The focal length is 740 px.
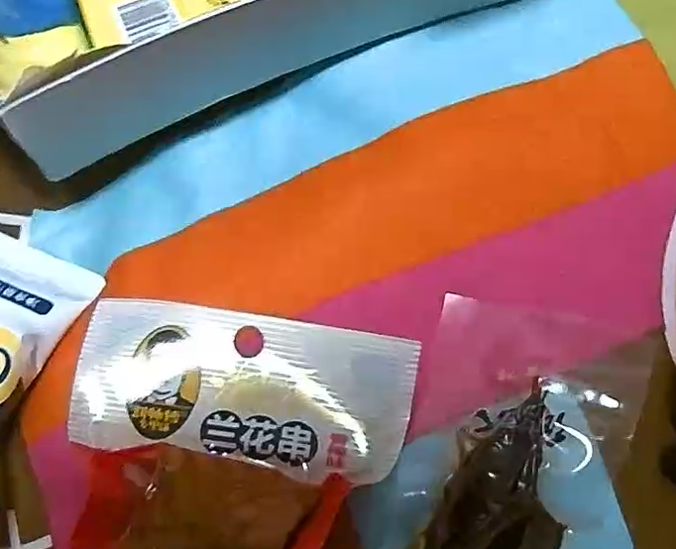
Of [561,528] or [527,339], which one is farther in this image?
[527,339]

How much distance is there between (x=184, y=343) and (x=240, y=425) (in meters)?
0.024

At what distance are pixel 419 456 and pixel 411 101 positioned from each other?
100 mm

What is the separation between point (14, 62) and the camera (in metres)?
0.188

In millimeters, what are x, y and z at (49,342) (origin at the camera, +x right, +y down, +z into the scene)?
(-75, 14, 181)

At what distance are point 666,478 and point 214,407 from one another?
0.111 m

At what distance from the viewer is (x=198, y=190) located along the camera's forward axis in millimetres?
212

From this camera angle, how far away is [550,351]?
0.177 m

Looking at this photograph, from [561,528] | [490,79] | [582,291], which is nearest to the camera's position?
[561,528]

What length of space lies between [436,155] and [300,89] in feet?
0.171

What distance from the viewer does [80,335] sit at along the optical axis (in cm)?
18.6

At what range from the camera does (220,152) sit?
21.9 centimetres

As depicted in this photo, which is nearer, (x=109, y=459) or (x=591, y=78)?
(x=109, y=459)

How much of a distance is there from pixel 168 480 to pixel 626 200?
0.137 meters

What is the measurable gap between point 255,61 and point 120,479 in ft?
0.384

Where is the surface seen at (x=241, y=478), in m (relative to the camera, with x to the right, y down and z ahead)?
(-0.022, 0.045, 0.161)

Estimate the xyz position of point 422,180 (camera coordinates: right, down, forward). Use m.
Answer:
(0.021, -0.025, 0.192)

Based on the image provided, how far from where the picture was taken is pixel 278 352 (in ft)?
0.572

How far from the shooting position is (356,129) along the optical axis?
0.683ft

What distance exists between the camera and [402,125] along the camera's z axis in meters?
0.200

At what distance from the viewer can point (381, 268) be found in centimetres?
18.3

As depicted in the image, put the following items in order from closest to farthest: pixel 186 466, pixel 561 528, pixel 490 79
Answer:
1. pixel 561 528
2. pixel 186 466
3. pixel 490 79
